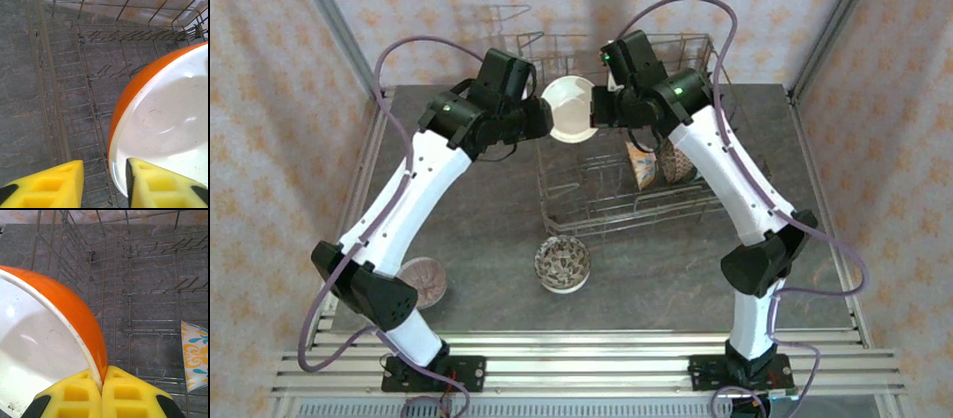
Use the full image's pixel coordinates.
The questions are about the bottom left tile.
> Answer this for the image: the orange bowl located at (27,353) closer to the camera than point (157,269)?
Yes.
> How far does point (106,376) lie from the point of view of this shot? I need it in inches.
I'd say 3.1 inches.
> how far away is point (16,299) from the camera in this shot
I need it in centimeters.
11.7 centimeters.
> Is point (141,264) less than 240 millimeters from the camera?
No.
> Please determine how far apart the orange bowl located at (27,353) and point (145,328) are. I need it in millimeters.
I get 300 millimeters.
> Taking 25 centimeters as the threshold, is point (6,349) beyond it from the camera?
No.
